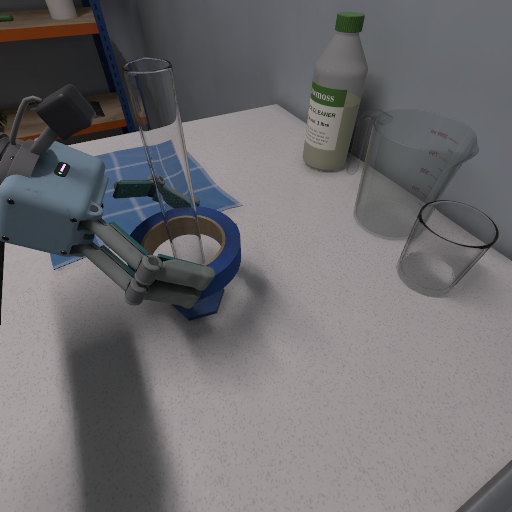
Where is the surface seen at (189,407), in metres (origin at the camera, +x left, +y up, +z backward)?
(0.063, -0.143, -0.285)

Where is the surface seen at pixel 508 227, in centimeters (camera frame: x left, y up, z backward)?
(-34.2, 3.9, -40.8)

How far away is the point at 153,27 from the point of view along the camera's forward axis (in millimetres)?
1587

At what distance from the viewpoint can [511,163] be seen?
0.380 metres

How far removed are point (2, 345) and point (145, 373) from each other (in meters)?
0.164

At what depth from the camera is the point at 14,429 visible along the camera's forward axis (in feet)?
0.887

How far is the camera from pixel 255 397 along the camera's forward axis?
0.291m

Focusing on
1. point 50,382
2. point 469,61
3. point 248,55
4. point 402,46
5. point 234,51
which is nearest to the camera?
point 50,382

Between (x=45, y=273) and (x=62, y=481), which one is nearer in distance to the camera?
(x=62, y=481)

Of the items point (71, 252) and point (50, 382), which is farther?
point (50, 382)

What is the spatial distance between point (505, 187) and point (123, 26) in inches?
84.05

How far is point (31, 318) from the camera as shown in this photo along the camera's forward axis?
349 millimetres

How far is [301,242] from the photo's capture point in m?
0.440

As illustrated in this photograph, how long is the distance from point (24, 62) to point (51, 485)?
2.175 metres

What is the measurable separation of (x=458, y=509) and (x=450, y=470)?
1.01 inches

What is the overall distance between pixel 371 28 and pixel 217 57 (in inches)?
27.51

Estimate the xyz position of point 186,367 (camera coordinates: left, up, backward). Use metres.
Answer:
(0.072, -0.115, -0.311)

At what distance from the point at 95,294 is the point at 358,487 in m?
0.340

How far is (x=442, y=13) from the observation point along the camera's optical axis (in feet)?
1.285

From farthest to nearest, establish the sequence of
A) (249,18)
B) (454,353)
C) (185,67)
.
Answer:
(185,67) > (249,18) > (454,353)

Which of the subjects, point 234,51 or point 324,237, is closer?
point 324,237

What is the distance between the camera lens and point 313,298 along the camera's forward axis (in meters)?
0.372

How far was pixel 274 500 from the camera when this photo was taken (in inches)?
9.38
